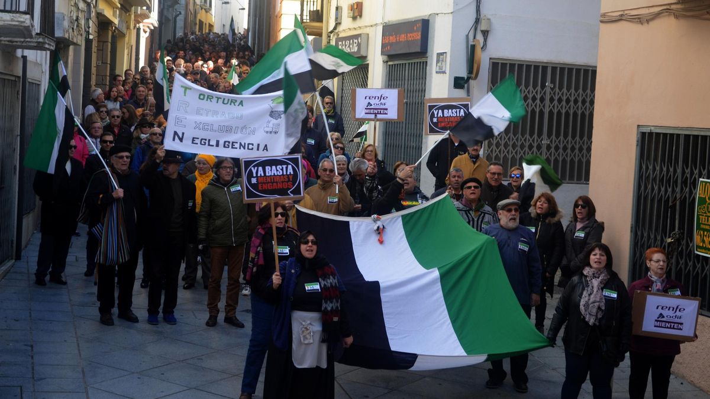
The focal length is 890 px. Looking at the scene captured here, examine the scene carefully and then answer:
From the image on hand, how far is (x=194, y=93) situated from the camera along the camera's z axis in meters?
8.72

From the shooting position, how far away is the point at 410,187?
10602mm

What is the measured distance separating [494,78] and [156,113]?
7145 mm

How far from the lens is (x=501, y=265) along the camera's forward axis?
819cm

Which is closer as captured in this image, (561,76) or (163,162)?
(163,162)

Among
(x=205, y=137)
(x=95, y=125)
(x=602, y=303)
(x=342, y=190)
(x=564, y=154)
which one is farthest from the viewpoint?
(x=564, y=154)

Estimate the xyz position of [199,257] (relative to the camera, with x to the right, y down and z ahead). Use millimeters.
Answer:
(-2321, 866, 13258)

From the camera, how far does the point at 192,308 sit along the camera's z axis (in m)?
10.8

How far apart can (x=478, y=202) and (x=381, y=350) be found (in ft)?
7.84

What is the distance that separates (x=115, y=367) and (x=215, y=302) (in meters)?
1.88

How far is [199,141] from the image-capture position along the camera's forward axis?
853 centimetres

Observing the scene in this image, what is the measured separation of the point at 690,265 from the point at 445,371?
2829 millimetres

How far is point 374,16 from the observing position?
19453 mm

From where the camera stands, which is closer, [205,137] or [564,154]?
[205,137]

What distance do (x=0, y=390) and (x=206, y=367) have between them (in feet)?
6.13

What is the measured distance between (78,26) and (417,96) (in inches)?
308

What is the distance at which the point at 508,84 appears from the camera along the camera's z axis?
34.7ft

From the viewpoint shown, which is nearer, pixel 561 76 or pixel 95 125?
pixel 95 125

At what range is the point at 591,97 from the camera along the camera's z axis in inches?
647

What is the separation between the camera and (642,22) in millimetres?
10055

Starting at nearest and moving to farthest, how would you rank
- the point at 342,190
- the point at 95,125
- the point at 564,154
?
the point at 342,190
the point at 95,125
the point at 564,154

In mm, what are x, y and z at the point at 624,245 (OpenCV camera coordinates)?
(3116, 527, 10258)

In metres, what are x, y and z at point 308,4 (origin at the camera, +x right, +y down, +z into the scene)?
(-1.39, -5.86, 26.62)
